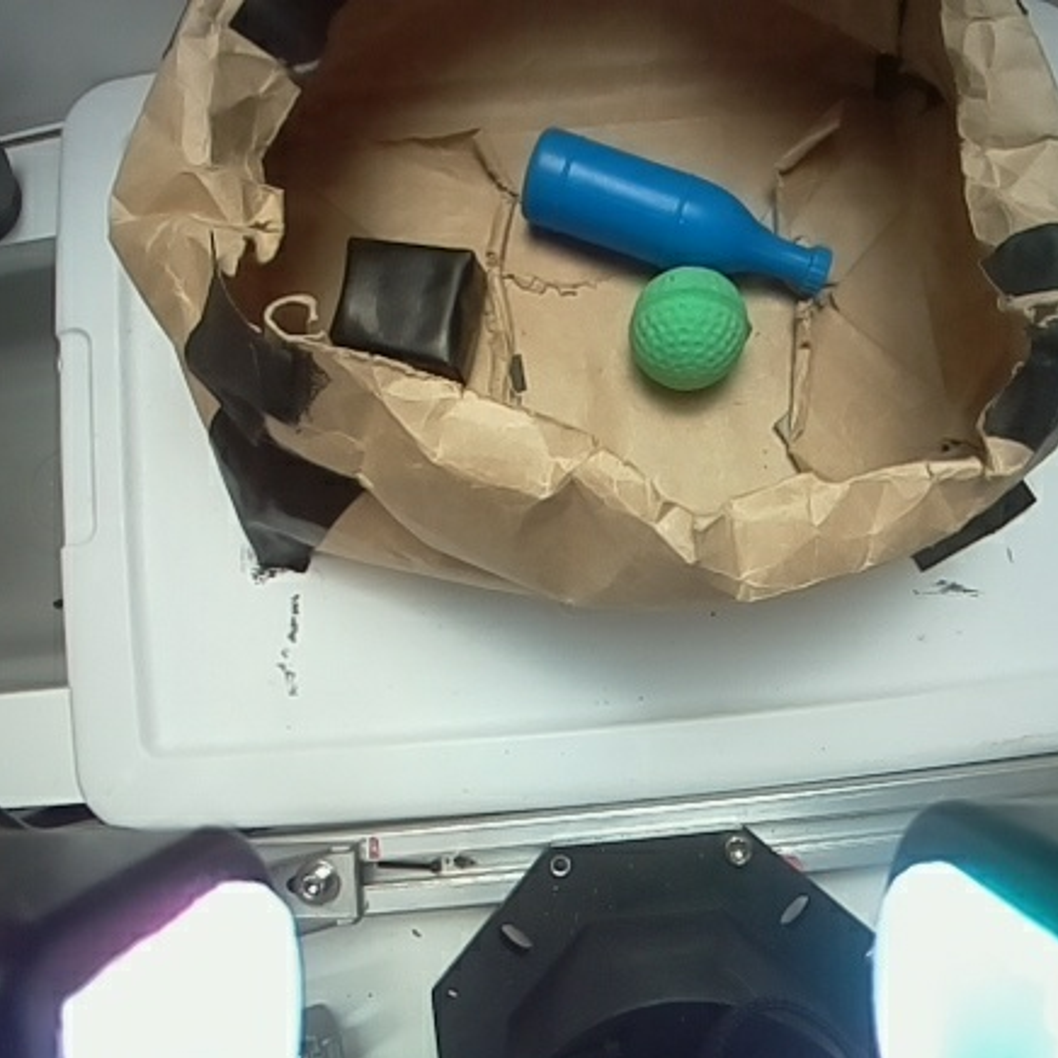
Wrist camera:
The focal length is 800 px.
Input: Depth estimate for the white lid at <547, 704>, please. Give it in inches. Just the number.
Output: 11.2
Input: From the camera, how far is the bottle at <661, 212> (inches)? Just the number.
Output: 10.7
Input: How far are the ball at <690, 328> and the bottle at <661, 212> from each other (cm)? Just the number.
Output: 4.7
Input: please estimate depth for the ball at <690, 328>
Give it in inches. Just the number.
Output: 10.3
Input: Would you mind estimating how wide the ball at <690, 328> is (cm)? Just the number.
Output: 4.0
